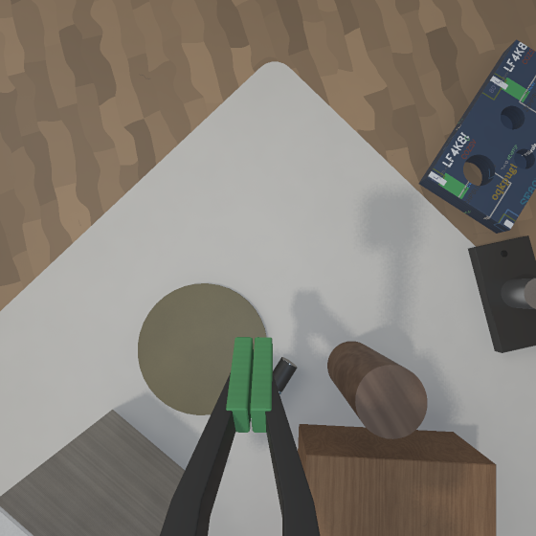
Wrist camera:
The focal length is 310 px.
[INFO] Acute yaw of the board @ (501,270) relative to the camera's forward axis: 15 deg
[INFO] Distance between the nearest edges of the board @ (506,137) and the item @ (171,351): 0.17m
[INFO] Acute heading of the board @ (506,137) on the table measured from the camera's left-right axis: 56 deg
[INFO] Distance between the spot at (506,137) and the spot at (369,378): 0.22m
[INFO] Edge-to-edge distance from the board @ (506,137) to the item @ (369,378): 0.14m
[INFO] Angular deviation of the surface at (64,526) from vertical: 0 deg
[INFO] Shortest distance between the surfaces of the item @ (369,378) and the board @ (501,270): 0.09m
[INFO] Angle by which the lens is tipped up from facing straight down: 4 deg
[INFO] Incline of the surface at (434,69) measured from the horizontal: 0 deg
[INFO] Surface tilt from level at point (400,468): 0 deg
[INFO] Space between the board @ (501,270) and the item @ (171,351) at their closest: 0.18m
